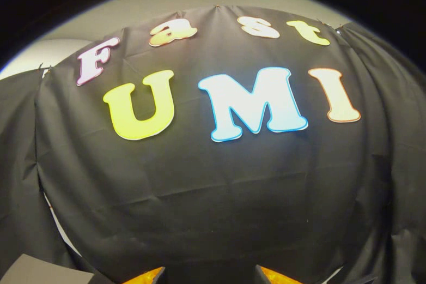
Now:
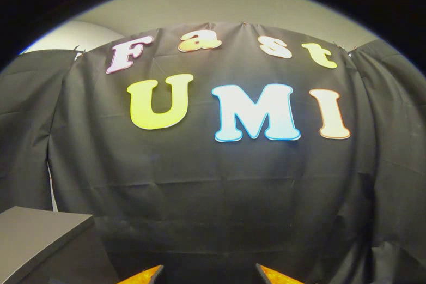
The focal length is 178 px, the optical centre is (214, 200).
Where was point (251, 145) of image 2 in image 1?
[255, 141]
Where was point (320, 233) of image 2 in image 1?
[338, 225]
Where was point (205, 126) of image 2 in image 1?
[198, 126]
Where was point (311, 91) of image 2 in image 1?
[310, 72]
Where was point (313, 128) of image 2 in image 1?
[320, 113]
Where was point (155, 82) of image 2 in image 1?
[132, 85]
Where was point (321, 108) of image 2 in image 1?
[325, 89]
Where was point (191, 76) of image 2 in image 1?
[170, 72]
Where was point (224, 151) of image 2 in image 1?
[224, 152]
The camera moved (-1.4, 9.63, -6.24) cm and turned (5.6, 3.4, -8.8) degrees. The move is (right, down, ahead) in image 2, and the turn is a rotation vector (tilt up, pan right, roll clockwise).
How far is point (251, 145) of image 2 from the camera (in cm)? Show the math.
Same point in image 1: (255, 141)
Lens distortion: too large to triangulate
Depth by eye ≈ 66.5 cm
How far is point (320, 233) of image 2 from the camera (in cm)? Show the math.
Same point in image 1: (338, 225)
Lens distortion: too large to triangulate
Depth by eye ≈ 74.2 cm
